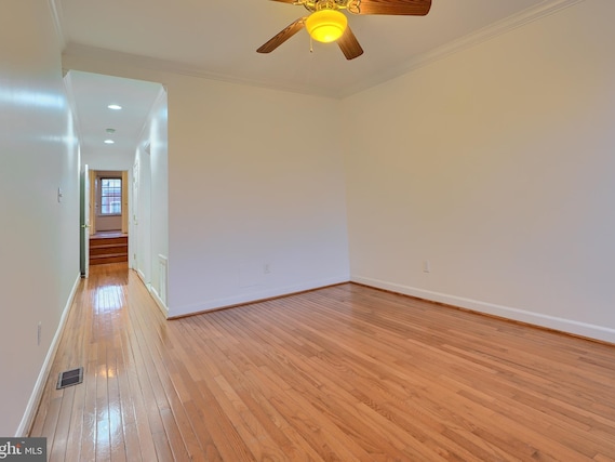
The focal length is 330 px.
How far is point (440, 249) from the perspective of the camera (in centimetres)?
353

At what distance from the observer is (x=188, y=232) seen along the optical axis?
3.59m

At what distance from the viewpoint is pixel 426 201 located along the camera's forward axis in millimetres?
3643

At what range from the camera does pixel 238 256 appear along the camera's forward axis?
390cm

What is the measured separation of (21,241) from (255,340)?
5.63 ft

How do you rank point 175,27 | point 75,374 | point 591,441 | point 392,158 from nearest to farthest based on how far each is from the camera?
point 591,441
point 75,374
point 175,27
point 392,158

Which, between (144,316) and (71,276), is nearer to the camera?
(144,316)

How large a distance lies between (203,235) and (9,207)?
2.18 m

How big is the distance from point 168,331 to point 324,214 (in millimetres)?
2428

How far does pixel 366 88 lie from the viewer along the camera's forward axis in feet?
14.0

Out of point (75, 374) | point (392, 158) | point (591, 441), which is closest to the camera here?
point (591, 441)

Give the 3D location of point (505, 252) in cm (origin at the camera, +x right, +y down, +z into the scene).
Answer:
(184, 20, 299)

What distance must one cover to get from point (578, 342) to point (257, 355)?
2460 mm

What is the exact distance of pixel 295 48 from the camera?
3221 millimetres

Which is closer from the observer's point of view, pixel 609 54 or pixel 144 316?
pixel 609 54

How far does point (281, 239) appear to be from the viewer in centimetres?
420

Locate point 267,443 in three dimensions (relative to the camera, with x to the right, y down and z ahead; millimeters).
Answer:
(-184, 991, 1543)

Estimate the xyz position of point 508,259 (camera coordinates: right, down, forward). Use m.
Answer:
(1.86, 0.26, 2.97)

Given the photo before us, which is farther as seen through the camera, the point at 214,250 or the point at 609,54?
the point at 214,250

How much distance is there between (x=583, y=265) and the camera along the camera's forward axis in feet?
8.25

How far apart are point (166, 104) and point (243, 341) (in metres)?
2.56

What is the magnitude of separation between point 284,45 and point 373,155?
5.71 ft

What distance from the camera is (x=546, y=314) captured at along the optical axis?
273 cm
